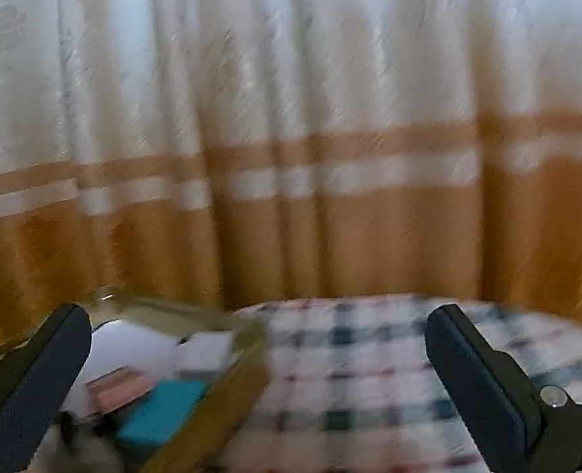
Work out how far the spot at x=59, y=274 is from the camera's viewpoint. [mm] Roughly is fine. Answer: around 593 mm
Find the distance between the tray @ x=186, y=449 and the camera. [mm] Roughly is fine. Answer: around 218 mm
Please tell me whether the spot at x=227, y=14 or the spot at x=225, y=396 is farther from the camera. Answer: the spot at x=227, y=14
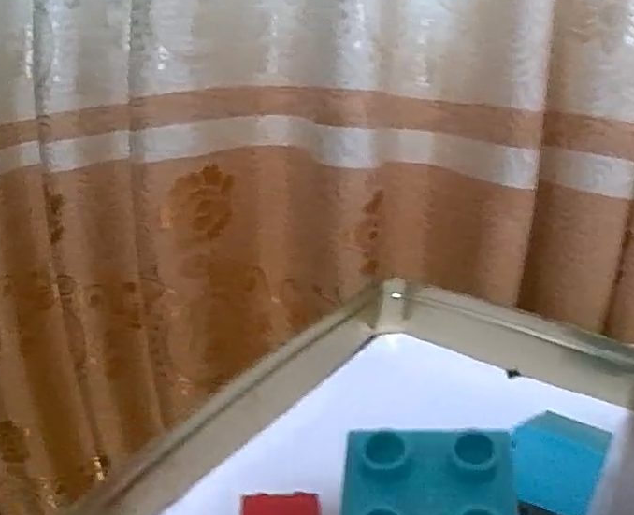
Work out how far the patterned curtain @ x=443, y=64 is from the camera's viewpoint. [mm] Roughly is fine. Answer: around 504 mm
Find the distance between the spot at x=510, y=379 and the camera. [mm] Roughly is fine. Answer: around 343 mm
Please tell me whether the spot at x=229, y=482 or the spot at x=574, y=198 is farther from the camera. Answer: the spot at x=574, y=198
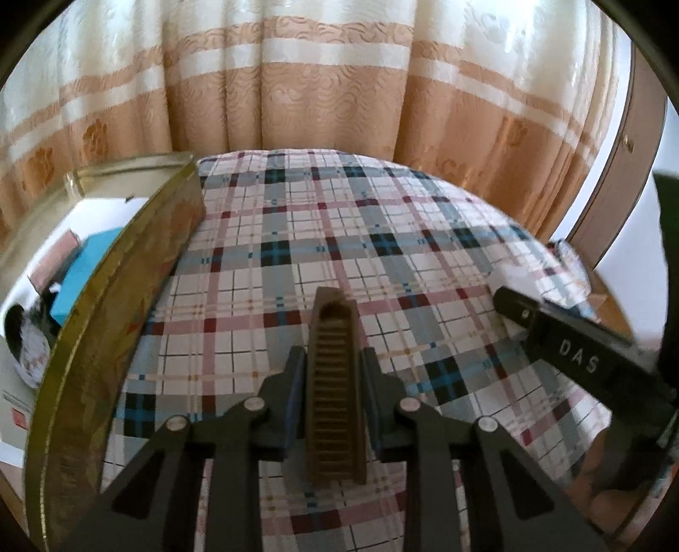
Work out how far the spot at x=491, y=199 is from the camera's viewpoint. [mm] Roughly is fine. Answer: around 542 mm
Find the distance between the plaid cloth @ x=340, y=237 and the camera. [mm] Roughly is fine. Answer: around 193 mm
Please tell me whether the spot at x=255, y=140 or the spot at x=234, y=390 is farther from the camera. Answer: the spot at x=255, y=140
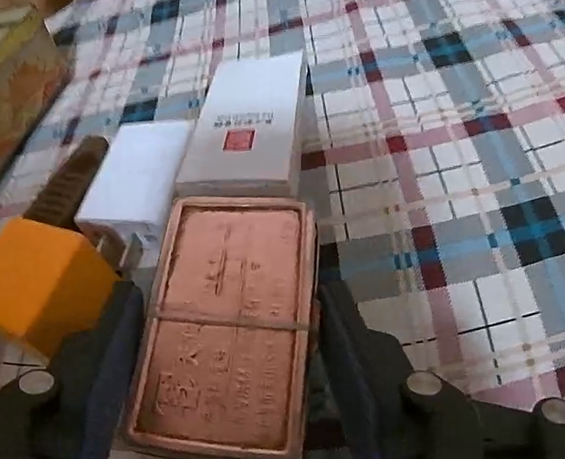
Work out how far the tabletop @ x=526, y=179 is from the camera's viewpoint. [mm] Roughly is fine. Answer: around 161 mm
Find the distance between the copper-coloured flat tin @ x=228, y=324 and the camera. [mm] Roughly is fine. Answer: around 112 mm
Please tell me whether the spot at x=50, y=155 or the white box @ x=137, y=179 is farther from the camera. Answer: the spot at x=50, y=155
